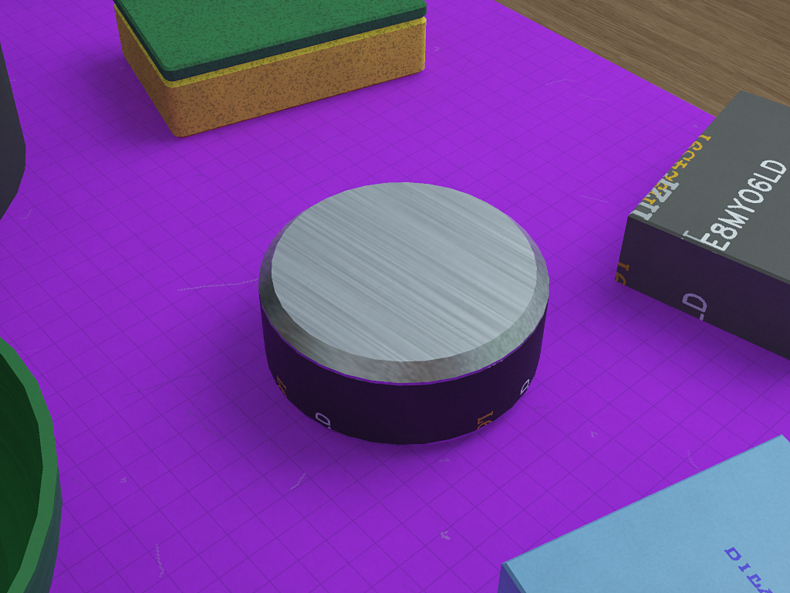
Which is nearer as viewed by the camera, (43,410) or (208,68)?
(43,410)

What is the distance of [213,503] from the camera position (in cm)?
29.3

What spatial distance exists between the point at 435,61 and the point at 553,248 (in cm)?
12.5

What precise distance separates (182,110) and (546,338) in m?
0.166

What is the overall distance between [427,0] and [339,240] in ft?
0.704

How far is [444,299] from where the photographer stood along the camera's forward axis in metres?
0.301

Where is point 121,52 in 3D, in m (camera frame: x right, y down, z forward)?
(-0.117, -0.104, 0.459)

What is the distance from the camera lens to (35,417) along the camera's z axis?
23.5 cm

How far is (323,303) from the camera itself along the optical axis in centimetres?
30.0

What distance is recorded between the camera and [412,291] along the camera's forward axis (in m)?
0.303

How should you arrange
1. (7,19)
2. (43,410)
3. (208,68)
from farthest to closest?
1. (7,19)
2. (208,68)
3. (43,410)

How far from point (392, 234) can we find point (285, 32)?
0.421 feet

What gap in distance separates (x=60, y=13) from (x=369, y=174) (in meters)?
0.183

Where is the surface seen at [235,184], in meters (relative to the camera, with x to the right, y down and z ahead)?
(-0.059, -0.041, 0.394)

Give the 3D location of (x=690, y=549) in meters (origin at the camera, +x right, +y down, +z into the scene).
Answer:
(0.070, 0.060, 0.254)

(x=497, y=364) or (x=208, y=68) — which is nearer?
(x=497, y=364)

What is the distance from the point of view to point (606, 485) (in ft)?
0.980

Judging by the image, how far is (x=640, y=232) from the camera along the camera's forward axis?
33.9 cm

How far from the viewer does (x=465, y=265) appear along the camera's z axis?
0.312 meters

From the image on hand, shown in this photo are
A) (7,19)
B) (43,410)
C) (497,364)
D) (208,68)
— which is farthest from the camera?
(7,19)

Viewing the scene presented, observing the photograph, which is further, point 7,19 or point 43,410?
point 7,19

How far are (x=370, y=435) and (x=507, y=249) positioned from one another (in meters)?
0.068

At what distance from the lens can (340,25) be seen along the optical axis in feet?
1.361
